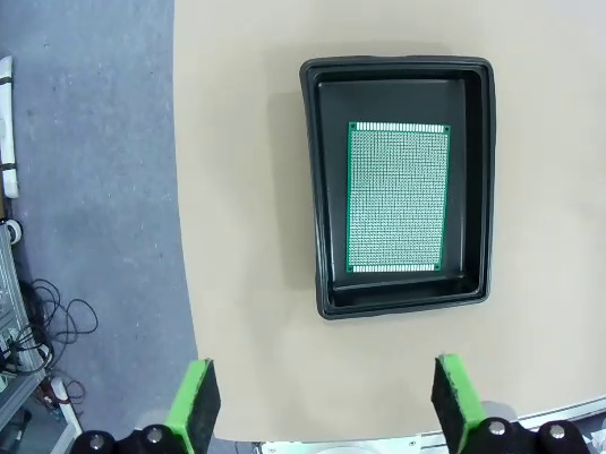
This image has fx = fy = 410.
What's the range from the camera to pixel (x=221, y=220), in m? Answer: About 0.317 m from the camera.
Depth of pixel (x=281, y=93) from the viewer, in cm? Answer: Somewhere near 29.2 cm.
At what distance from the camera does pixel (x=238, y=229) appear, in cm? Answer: That's 31.9 cm.
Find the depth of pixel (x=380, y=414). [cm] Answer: Around 37.1 cm.
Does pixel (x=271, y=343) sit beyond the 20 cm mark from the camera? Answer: yes
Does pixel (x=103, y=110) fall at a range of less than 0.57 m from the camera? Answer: no
